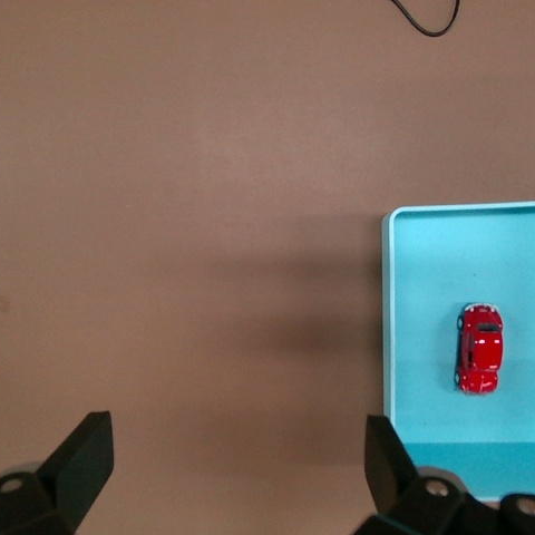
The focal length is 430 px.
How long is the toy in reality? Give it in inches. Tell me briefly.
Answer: 4.2 inches end to end.
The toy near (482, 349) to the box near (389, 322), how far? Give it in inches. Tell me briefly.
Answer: Roughly 5.2 inches in a straight line.
